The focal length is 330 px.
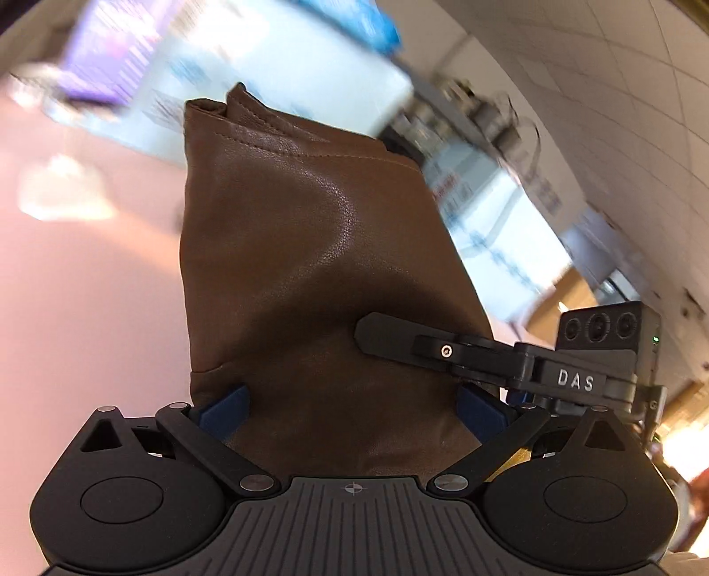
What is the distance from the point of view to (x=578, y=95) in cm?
221.1

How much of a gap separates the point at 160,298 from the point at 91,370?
9.0cm

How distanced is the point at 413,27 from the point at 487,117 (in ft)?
11.52

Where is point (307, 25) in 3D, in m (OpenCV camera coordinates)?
(-0.058, -0.341, 0.289)

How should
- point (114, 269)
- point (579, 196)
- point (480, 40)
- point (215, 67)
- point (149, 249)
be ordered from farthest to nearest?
point (579, 196), point (480, 40), point (215, 67), point (149, 249), point (114, 269)

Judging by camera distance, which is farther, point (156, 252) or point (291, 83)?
point (291, 83)

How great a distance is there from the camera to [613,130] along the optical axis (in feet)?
7.07

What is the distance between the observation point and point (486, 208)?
0.54 metres

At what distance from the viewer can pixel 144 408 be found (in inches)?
6.80

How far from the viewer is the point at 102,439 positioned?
6.9 centimetres

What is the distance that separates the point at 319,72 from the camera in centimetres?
34.1

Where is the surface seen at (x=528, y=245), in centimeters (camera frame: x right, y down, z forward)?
(38.0, -13.6, 65.2)

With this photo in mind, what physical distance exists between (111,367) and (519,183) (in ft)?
2.07

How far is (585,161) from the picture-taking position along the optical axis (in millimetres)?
3389

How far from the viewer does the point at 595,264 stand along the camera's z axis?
4352 mm

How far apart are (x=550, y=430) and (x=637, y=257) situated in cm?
549.3

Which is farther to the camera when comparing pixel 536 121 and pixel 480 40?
pixel 536 121

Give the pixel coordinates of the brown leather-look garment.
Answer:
[319, 274]
